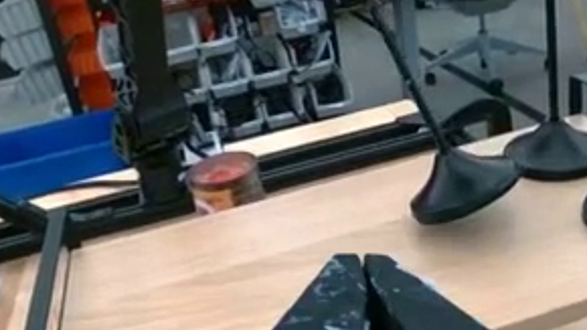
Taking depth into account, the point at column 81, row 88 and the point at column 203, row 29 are 0.77 metres apart.
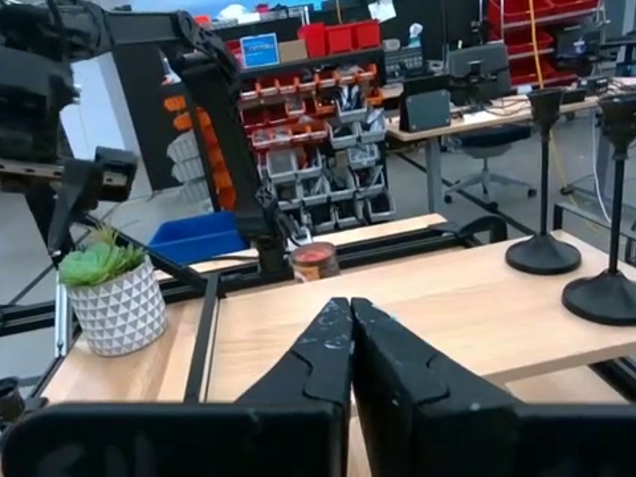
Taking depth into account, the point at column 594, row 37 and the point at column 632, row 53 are 0.80 metres apart.
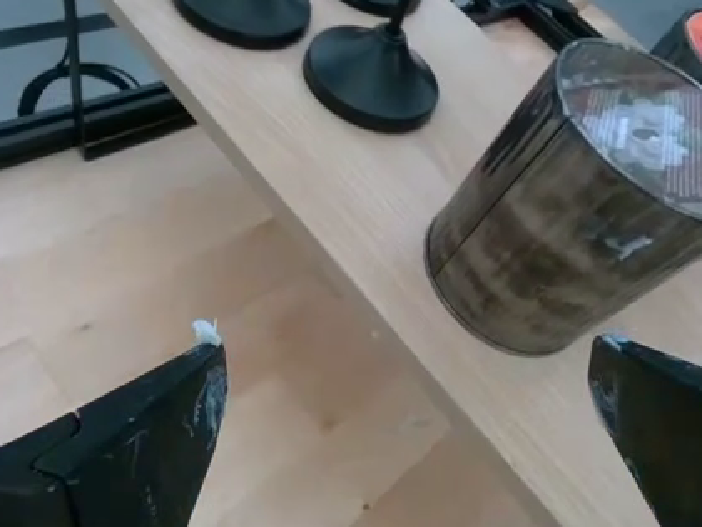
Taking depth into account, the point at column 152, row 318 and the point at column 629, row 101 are 0.27 metres apart.
